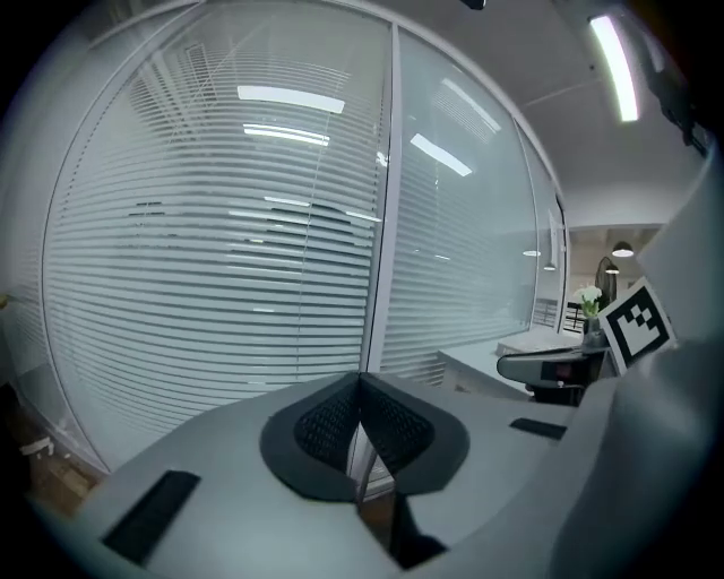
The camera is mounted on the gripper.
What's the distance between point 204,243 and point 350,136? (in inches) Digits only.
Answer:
15.3
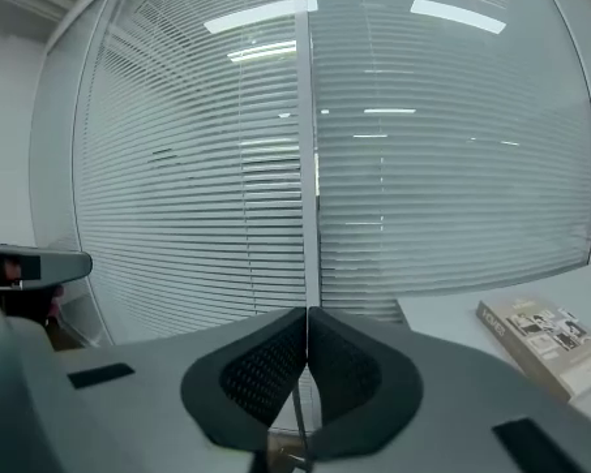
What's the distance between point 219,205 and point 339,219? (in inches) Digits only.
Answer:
11.5
